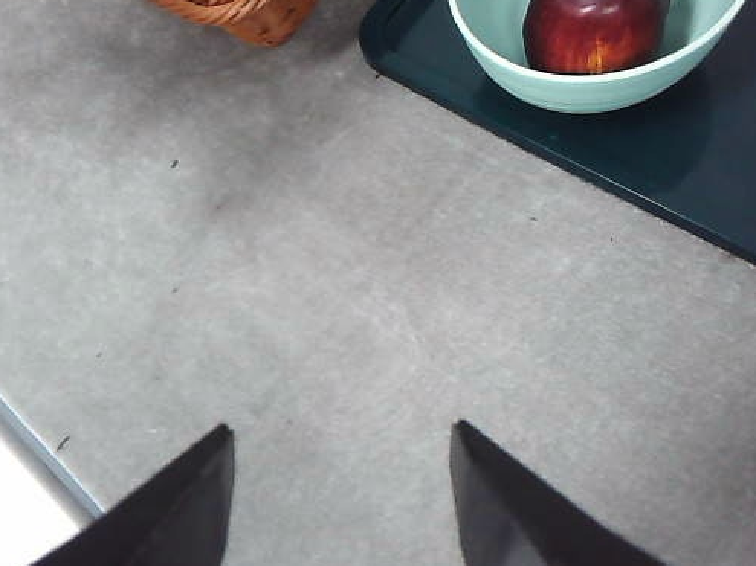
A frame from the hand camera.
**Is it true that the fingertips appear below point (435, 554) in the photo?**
no

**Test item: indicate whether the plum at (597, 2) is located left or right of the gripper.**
right

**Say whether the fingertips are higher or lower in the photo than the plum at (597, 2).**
lower

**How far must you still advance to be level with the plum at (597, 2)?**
19.1 cm

